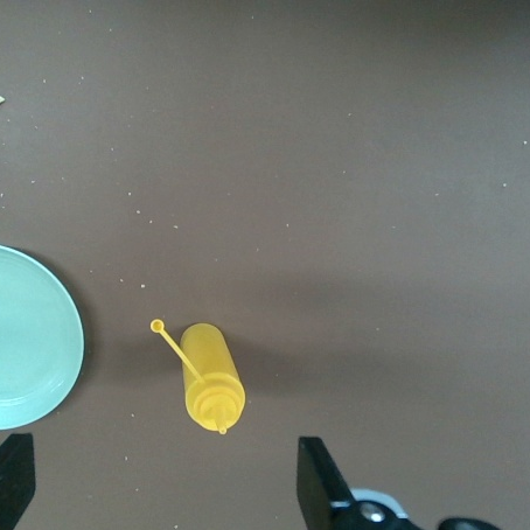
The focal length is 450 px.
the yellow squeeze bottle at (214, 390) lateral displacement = right by 2.3 cm
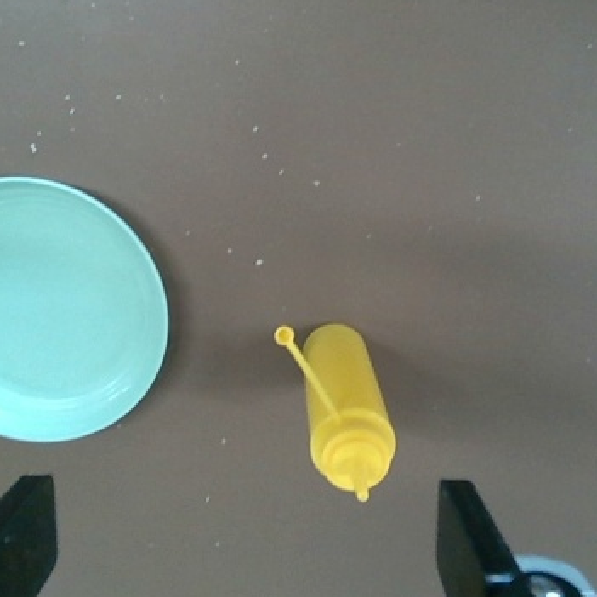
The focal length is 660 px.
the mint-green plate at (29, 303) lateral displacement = left by 18.3 cm
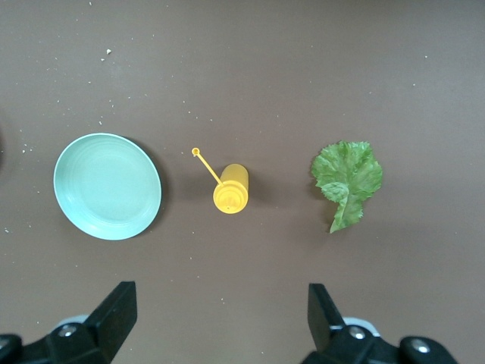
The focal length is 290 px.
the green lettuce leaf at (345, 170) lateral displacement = right by 19.4 cm
